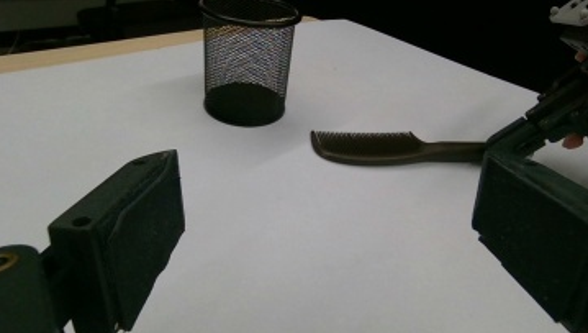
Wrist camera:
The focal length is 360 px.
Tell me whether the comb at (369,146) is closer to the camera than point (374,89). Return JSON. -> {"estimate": true}
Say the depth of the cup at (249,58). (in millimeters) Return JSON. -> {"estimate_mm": 304}
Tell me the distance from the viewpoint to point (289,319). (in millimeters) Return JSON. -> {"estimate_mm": 196}
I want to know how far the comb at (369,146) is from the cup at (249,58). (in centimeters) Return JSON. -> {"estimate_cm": 13.4}
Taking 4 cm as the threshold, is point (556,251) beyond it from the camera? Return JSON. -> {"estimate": true}
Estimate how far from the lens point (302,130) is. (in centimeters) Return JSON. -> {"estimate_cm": 35.3}
